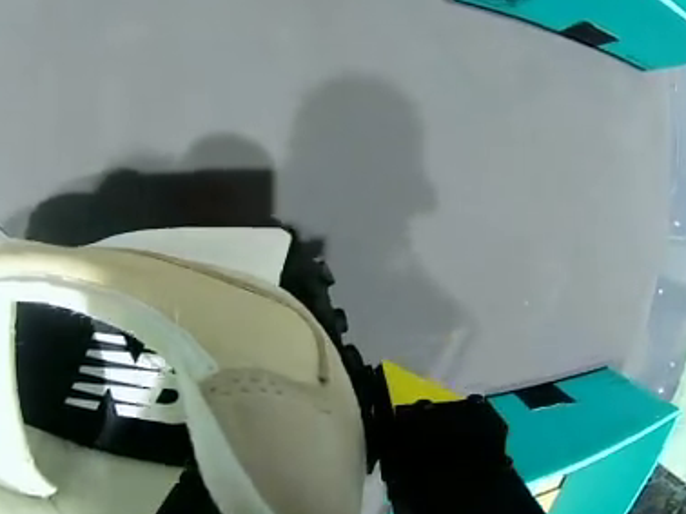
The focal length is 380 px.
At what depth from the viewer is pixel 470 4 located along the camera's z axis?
0.944 feet

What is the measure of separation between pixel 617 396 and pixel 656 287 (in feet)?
0.60

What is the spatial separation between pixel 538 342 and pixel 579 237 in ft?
0.41

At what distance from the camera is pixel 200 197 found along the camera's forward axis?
290 mm

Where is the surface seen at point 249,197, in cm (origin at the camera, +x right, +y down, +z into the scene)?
(-7.4, -4.7, 29.7)

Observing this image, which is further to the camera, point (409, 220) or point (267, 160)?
point (409, 220)

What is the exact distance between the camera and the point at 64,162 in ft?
0.85

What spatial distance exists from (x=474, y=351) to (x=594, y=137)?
0.871 ft

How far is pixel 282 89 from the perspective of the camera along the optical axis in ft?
0.93

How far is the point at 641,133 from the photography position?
1.156 ft

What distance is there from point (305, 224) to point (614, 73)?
0.39 metres

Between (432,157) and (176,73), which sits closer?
(176,73)

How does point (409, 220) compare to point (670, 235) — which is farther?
point (670, 235)

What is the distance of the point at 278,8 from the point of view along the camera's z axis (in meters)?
0.27

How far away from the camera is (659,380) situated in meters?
0.47

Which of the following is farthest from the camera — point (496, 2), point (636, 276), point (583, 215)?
point (636, 276)

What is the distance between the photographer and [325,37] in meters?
0.28

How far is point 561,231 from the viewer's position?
356 mm

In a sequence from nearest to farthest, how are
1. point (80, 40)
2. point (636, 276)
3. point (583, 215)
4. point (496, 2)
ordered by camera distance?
point (80, 40), point (496, 2), point (583, 215), point (636, 276)

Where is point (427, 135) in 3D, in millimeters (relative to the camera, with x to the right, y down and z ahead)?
(72, -103, 310)

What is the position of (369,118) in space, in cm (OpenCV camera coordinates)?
(2.1, -11.2, 29.9)

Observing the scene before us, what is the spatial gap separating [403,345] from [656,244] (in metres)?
0.38

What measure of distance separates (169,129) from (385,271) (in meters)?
0.22
